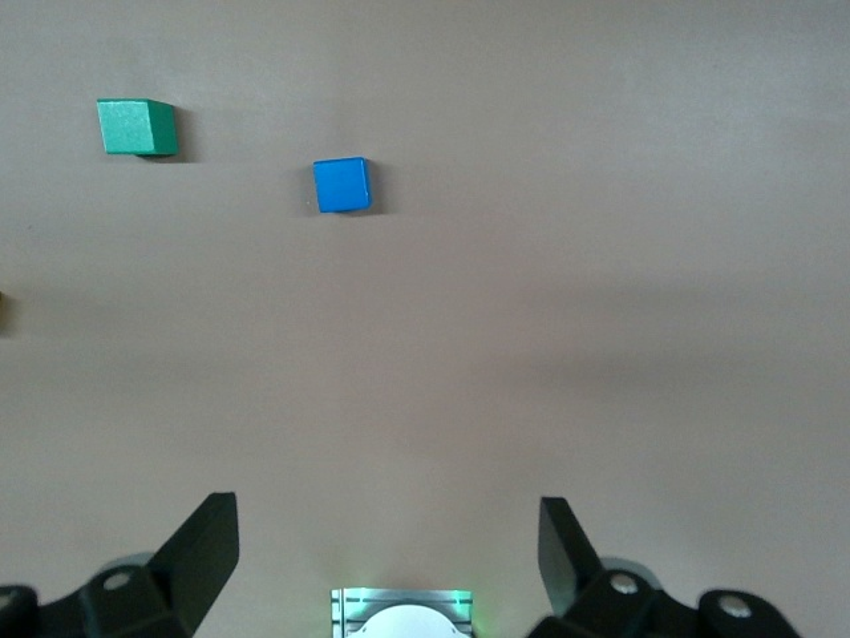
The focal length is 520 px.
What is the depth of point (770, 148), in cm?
54.9
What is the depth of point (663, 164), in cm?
55.3
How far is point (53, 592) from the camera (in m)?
0.70
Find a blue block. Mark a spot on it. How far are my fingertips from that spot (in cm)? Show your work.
Where the fingertips would meet: pixel (394, 508), depth: about 16.4 cm
Blue block: pixel (343, 192), depth: about 50.5 cm
Forward = object depth - fingertip depth = 50.5 - 16.4 = 34.1 cm
Right of the fingertips: about -7.3 cm
Down from the fingertips: about -18.7 cm
Total distance = sqrt(forward^2 + right^2 + down^2) = sqrt(34.1^2 + (-7.3)^2 + (-18.7)^2) = 39.6 cm
